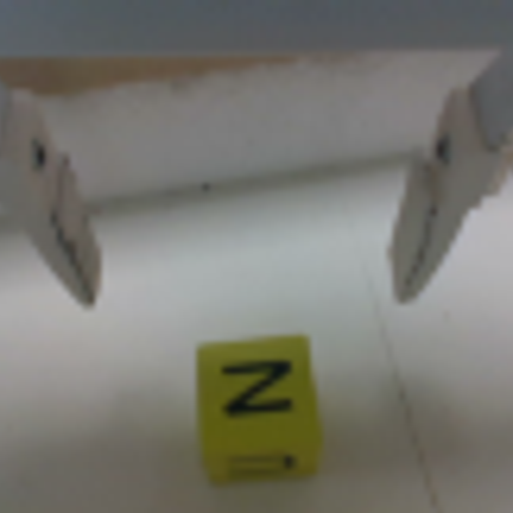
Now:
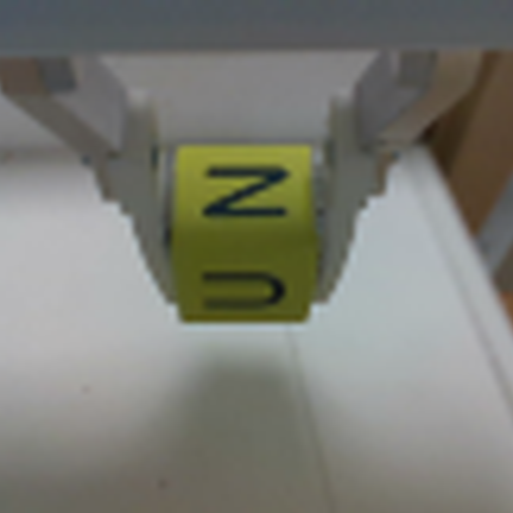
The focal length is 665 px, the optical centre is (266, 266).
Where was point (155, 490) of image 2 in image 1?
out of view
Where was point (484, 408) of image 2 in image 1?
out of view
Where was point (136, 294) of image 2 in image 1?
hidden
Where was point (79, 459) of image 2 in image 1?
out of view
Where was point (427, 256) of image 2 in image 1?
out of view
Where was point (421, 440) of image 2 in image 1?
out of view
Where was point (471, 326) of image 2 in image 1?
out of view
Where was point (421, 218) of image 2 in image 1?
out of view
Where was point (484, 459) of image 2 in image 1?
out of view
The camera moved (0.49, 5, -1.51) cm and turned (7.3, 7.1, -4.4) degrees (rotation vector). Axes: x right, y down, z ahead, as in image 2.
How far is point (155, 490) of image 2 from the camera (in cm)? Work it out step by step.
In image 1: out of view, so can't triangulate
Estimated depth ≈ 20.3 cm
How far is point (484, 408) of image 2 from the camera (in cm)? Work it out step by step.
In image 1: out of view, so can't triangulate
Estimated depth ≈ 23.1 cm
